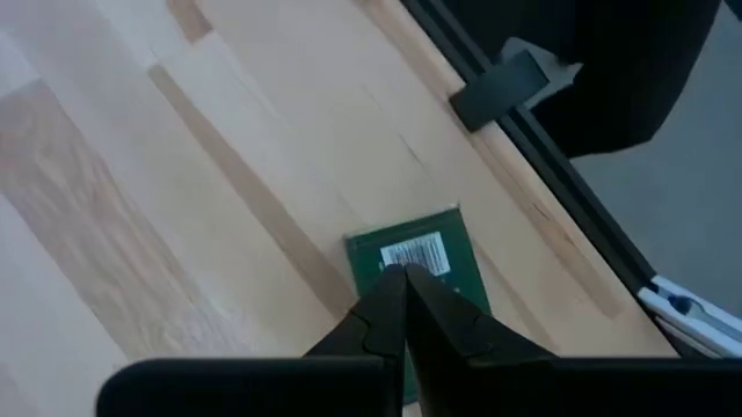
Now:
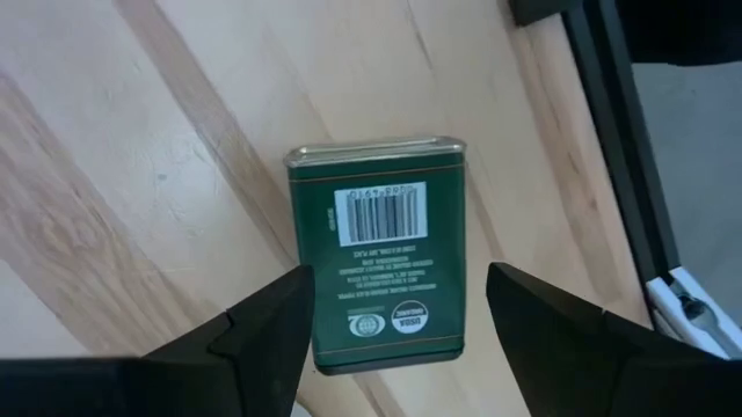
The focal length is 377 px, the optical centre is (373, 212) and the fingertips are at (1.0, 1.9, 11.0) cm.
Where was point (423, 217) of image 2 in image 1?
[444, 256]
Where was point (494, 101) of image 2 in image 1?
[471, 181]
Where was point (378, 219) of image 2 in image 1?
[414, 264]
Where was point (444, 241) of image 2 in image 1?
[463, 272]
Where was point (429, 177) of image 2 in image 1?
[441, 228]
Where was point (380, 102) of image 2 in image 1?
[394, 196]
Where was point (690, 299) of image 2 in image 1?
[675, 297]
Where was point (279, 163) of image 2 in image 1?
[333, 247]
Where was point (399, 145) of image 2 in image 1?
[414, 217]
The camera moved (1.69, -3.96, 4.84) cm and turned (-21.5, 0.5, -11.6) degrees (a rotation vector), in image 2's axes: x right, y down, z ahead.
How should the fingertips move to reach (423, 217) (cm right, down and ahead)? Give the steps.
In image 1: (444, 256)
Lens distortion: small
Corrected for the turn = (444, 256) rotated by (21.5, -0.5, 11.6) degrees = (446, 127)
Parallax in y = 127 - 217 = -90 px
Pixels from centre = 127 - 212 = -85 px
Depth = (focal length · move down - pixels from centre · move ahead) / parallax = (377 · (-3.96) - (-85) · 4.84) / (-90) = (-1492.92 - (-411.4)) / (-90) = -1081.52 / (-90) = 12.0 cm
Right of the camera = (x - centre x) · depth / focal length = (423 - 373) · 12.0 / 377 = 1.6 cm
Down from the camera = (y - centre y) · depth / focal length = (217 - 212) · 12.0 / 377 = 0.2 cm
From the fingertips = (right, down, depth) - fingertips = (1.6, 0.2, 12.0) - (1.0, 1.9, 11.0) = (0.6, -1.7, 1.0) cm
Between the fingers? no
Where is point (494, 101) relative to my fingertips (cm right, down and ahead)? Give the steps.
In image 1: (471, 181)
Lens distortion: small
Corrected for the turn = (471, 181) rotated by (21.5, -0.5, 11.6) degrees = (497, 51)
Parallax in y = 51 - 101 = -50 px
Pixels from centre = 51 - 212 = -161 px
Depth = (focal length · move down - pixels from centre · move ahead) / parallax = (377 · (-3.96) - (-161) · 4.84) / (-50) = (-1492.92 - (-779.24)) / (-50) = -713.68 / (-50) = 14.3 cm
Right of the camera = (x - centre x) · depth / focal length = (494 - 373) · 14.3 / 377 = 4.6 cm
Down from the camera = (y - centre y) · depth / focal length = (101 - 212) · 14.3 / 377 = -4.2 cm
From the fingertips = (right, down, depth) - fingertips = (4.6, -4.2, 14.3) - (1.0, 1.9, 11.0) = (3.6, -6.1, 3.3) cm
Between the fingers? no
